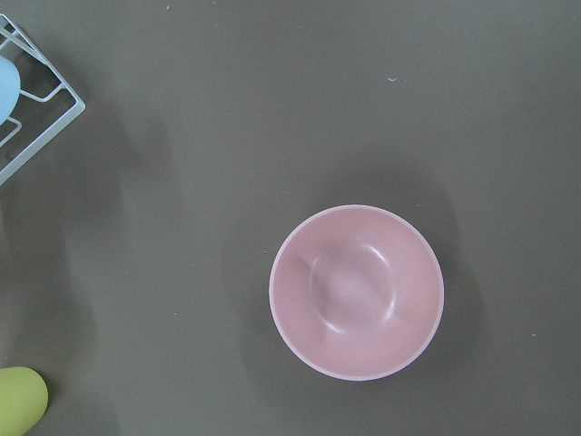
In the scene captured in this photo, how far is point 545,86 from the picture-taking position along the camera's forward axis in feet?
1.266

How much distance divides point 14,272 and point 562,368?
50.7 cm

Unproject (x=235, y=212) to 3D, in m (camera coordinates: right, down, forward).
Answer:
(-0.052, -0.008, 0.396)

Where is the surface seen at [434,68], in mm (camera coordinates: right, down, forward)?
(134, -142, 395)

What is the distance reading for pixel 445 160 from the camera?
386 millimetres

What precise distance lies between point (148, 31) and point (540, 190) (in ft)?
1.319

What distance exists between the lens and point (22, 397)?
359mm

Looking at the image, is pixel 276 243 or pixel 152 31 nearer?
pixel 276 243

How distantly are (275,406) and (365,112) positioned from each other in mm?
280

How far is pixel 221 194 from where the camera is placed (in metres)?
0.399

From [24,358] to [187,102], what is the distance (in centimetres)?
28.8

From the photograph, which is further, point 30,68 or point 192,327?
point 30,68

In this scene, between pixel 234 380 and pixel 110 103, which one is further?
pixel 110 103

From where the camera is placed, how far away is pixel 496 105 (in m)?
0.387

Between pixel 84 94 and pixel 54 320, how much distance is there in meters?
0.221

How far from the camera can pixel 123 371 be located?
389mm

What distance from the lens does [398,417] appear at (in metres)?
0.367

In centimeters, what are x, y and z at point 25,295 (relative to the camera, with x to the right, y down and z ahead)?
(-25.4, 7.2, 40.3)

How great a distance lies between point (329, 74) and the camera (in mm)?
402

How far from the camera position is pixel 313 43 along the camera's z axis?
16.02 inches

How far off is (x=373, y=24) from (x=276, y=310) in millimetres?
283
